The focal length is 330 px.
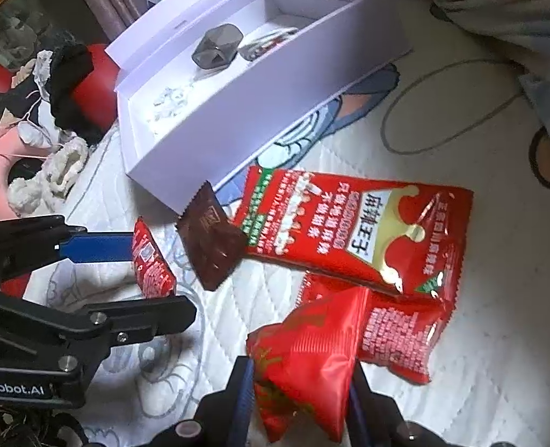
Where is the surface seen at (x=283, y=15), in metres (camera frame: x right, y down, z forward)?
(0.006, -0.262, 0.355)

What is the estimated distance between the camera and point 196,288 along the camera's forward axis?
19.8 cm

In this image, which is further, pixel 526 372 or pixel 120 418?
pixel 120 418

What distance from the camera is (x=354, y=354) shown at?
0.314ft

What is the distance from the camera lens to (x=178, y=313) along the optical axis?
149 millimetres

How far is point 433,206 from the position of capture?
14.6cm

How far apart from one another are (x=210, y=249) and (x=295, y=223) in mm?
54

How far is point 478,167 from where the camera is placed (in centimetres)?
15.2

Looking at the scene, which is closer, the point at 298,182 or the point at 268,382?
the point at 268,382

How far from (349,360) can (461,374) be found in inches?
2.33

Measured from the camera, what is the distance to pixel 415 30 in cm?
24.2

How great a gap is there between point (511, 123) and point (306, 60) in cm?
13.4

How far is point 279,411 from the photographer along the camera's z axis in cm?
10.8

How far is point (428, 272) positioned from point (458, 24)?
0.24 m

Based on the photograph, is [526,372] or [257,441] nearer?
[526,372]

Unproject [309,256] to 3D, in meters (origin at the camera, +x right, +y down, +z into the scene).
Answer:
(0.017, 0.016, 0.164)

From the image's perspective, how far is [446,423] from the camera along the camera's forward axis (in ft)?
0.34
